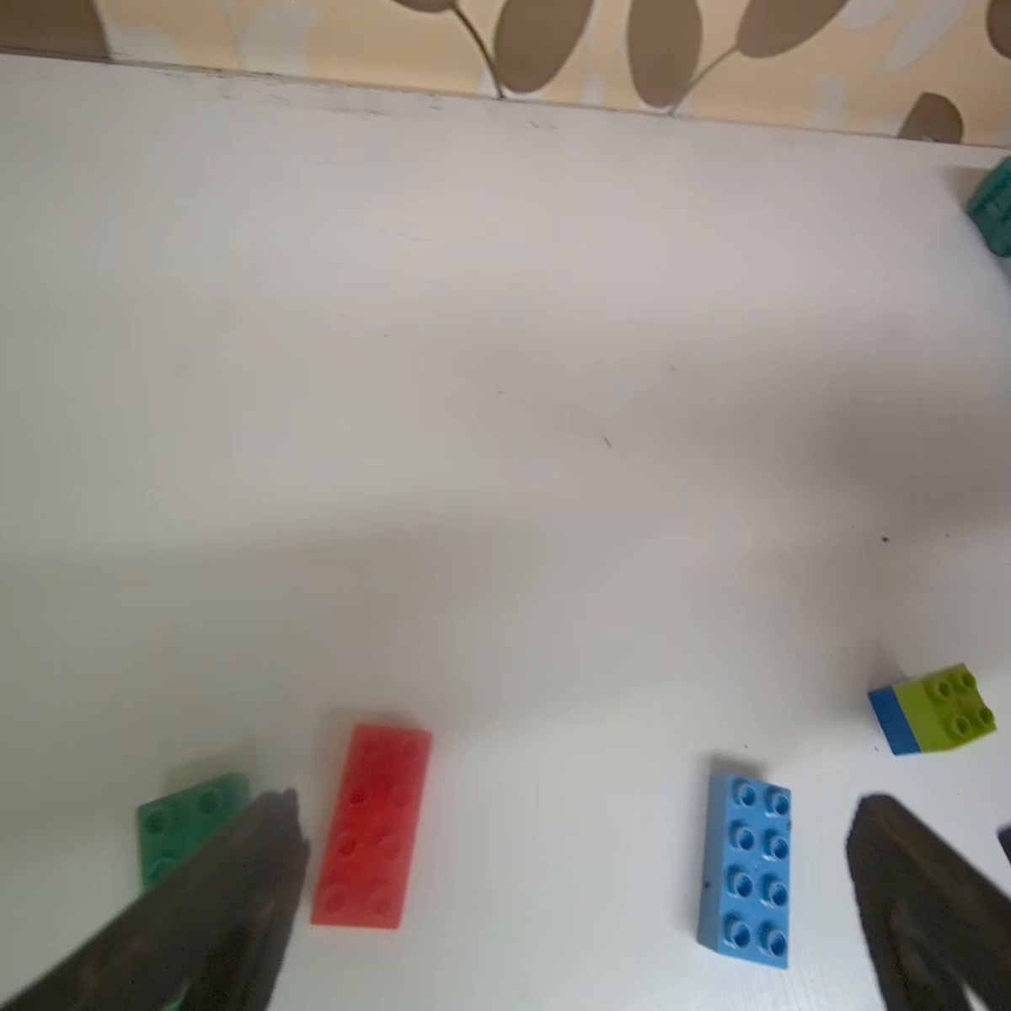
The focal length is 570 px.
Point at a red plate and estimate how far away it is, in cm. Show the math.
Pixel: (373, 824)
Edge pixels: (332, 819), (416, 833)
Apparent size = √((416 - 332)² + (833 - 819)²) = 85 px
Physical size ≈ 3.2 cm
Depth = focal length × physical size / apparent size = 570 × 3.2 / 85 = 21.5 cm
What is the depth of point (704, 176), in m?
0.47
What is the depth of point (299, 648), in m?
0.25
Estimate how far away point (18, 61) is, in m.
0.36
